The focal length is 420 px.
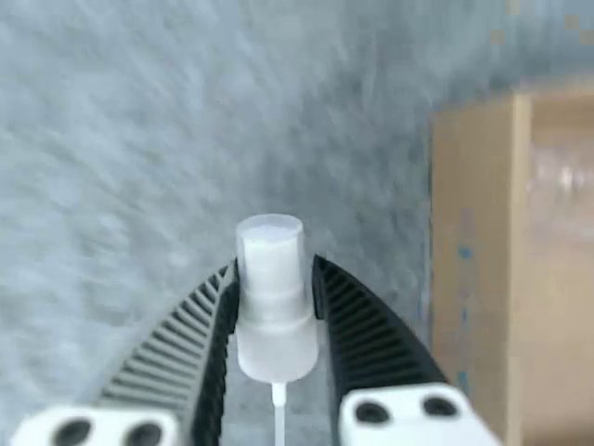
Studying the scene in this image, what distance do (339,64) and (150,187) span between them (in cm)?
10.4

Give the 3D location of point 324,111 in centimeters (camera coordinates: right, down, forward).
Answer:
(1.3, -5.4, 19.6)

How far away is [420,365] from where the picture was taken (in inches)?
3.50

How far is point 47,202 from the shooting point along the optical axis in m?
0.19

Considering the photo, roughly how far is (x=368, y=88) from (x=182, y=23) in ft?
0.29

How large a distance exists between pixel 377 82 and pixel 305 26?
0.04 m

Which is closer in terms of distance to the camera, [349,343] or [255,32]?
[349,343]

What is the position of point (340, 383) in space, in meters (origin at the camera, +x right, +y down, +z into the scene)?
(0.009, 0.032, 0.086)

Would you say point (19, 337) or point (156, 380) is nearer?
point (156, 380)

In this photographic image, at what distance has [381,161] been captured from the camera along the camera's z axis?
19.9 centimetres

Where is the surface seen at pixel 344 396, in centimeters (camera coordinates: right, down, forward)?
(1.0, 3.3, 8.2)

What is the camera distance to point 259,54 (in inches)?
7.57

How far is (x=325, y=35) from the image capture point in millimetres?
194

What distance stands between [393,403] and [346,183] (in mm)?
133

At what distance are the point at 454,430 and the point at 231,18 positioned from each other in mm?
183

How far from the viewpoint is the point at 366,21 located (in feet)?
0.64

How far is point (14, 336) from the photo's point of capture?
0.19 meters

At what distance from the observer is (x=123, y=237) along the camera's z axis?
0.19m

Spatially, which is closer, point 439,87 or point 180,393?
point 180,393

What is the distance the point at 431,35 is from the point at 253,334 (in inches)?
6.21

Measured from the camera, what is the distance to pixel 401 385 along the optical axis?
8.4 centimetres
